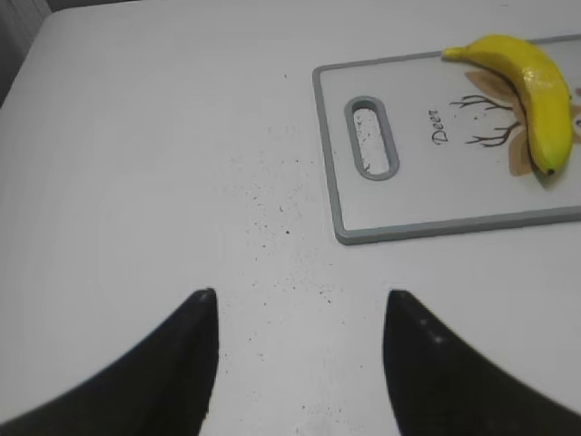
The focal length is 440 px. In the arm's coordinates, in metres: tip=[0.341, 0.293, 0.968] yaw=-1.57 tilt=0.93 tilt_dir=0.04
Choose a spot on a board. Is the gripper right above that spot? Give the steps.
Board: at (408, 200)
Spot straight below the gripper: (308, 426)
Offset right in the image ≈ 0.088 m
Offset up in the image ≈ 0.177 m
Image right, in the arm's axes = (cos(yaw), sin(yaw)) = (cos(-1.57), sin(-1.57)) = (0.001, -1.000)
Image up, in the arm's axes = (-sin(yaw), cos(yaw)) = (1.000, 0.001)
Move = offset right × image right + offset up × image up = 0.088 × (0.001, -1.000) + 0.177 × (1.000, 0.001) = (0.177, -0.088) m
New position = tip + move = (0.341, 0.293) + (0.177, -0.088) = (0.518, 0.205) m
Distance to move = √(0.177² + (-0.088)²) = 0.198 m
Lined up (within 0.02 m)? 0.198 ≥ 0.02, so no
